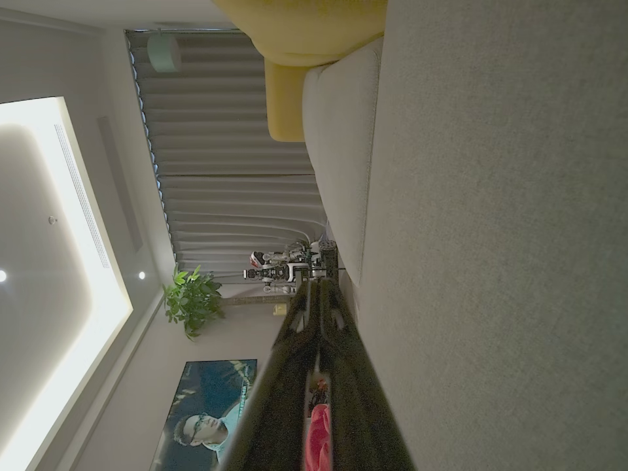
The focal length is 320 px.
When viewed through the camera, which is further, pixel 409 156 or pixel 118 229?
pixel 118 229

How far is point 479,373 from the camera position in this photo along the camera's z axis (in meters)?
0.203

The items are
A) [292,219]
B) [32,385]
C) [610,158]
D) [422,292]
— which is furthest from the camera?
[292,219]

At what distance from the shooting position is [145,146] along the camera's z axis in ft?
12.120

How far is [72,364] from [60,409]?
0.501 m

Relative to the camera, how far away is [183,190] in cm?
396.5

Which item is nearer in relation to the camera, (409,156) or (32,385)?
(409,156)

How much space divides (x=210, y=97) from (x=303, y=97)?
5.091 feet

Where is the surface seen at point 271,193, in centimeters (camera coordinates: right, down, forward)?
(-53.0, -50.5, 404.7)

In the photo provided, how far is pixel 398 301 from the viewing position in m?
0.325

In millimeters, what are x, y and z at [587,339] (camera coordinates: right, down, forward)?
(121, 46, 137)

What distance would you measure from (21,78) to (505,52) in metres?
3.230

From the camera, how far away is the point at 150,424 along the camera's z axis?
268.3 centimetres

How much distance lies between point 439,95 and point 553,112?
0.107m

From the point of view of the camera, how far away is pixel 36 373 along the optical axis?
8.140 ft

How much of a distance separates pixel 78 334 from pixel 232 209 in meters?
2.099

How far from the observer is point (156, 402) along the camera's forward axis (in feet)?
9.445

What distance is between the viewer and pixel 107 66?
3.353 m

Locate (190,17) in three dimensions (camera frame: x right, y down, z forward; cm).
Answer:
(-95.9, -168.8, 261.3)

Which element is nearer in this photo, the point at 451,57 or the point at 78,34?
the point at 451,57

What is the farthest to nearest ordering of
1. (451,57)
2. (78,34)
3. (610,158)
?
(78,34), (451,57), (610,158)

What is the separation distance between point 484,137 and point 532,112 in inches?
1.36

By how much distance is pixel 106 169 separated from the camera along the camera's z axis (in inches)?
132.44
